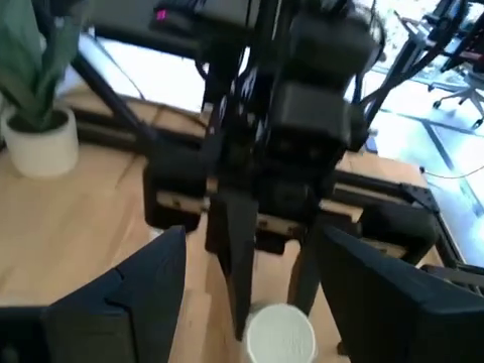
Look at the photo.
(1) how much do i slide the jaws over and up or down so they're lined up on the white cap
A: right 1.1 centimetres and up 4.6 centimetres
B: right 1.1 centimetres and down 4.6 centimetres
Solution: B: right 1.1 centimetres and down 4.6 centimetres
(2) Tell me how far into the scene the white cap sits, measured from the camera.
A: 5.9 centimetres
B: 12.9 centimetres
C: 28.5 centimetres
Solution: B: 12.9 centimetres
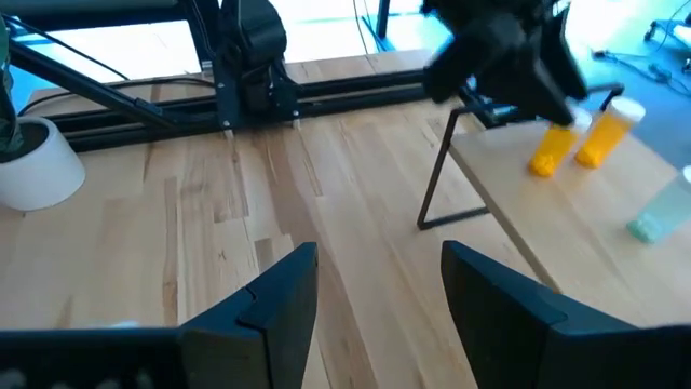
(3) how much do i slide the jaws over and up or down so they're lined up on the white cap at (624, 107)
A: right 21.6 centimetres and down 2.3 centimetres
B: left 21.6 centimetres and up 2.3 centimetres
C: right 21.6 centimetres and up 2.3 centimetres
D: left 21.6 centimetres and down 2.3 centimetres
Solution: C: right 21.6 centimetres and up 2.3 centimetres
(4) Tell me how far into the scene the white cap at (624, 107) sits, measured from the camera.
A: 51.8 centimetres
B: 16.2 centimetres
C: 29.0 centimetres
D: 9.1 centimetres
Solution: C: 29.0 centimetres
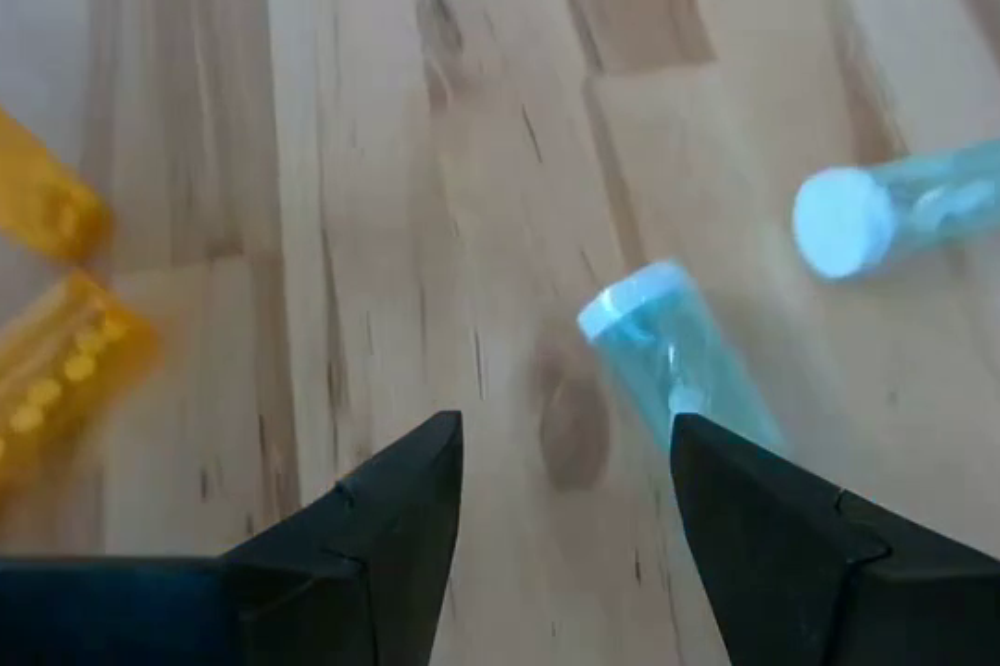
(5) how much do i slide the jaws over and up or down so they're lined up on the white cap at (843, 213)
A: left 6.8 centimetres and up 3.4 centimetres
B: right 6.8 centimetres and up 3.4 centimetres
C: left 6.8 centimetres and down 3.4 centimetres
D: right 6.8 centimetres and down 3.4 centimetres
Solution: B: right 6.8 centimetres and up 3.4 centimetres
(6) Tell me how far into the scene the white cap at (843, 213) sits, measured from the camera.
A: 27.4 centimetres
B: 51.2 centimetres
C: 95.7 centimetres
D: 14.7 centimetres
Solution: D: 14.7 centimetres
